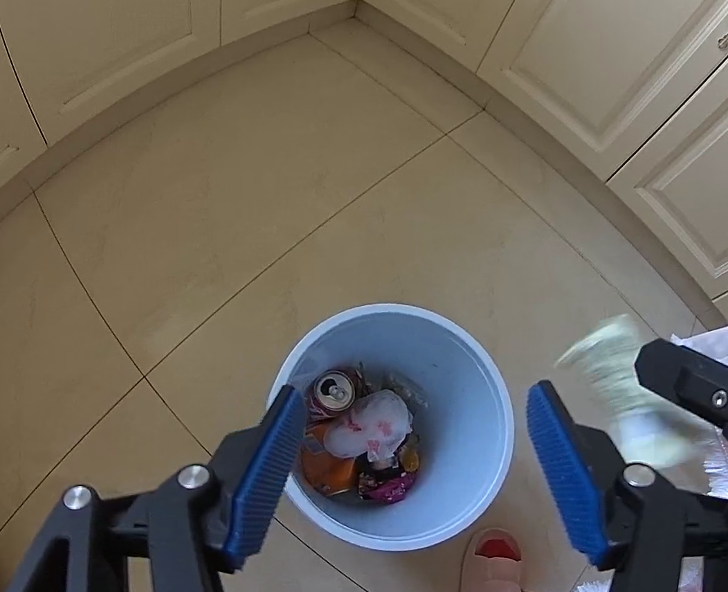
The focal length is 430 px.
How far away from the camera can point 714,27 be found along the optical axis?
1.432 ft

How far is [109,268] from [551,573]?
92.8cm

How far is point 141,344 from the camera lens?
2.026 ft

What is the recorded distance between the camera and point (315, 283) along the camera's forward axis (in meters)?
0.72

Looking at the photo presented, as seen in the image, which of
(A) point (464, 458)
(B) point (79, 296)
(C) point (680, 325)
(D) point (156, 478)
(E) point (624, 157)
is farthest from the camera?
(C) point (680, 325)

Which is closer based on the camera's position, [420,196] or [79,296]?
[79,296]

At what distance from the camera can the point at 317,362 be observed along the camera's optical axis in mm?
483

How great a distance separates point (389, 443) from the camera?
1.684 ft

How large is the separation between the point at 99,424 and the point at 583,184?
1.11m

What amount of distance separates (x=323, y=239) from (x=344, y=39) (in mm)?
638

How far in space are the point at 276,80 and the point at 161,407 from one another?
2.423ft

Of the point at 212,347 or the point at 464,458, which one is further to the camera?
the point at 212,347

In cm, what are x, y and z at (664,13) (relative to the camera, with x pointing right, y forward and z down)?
(52.5, 49.5, -51.4)

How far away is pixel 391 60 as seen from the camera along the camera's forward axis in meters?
1.00

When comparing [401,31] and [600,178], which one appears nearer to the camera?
[600,178]

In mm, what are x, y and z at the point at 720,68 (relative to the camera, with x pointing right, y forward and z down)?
(628, 478, -412)

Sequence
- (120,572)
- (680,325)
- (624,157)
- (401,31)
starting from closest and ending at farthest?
(120,572) → (624,157) → (680,325) → (401,31)

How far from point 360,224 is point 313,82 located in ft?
1.35

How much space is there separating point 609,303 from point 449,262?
1.265 ft

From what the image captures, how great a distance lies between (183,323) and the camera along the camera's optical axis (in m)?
0.65

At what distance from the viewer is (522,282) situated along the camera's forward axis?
2.613 ft

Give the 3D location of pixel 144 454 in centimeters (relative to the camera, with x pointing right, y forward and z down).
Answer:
(-33.9, 55.4, 23.9)

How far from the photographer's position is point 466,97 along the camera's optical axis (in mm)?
991
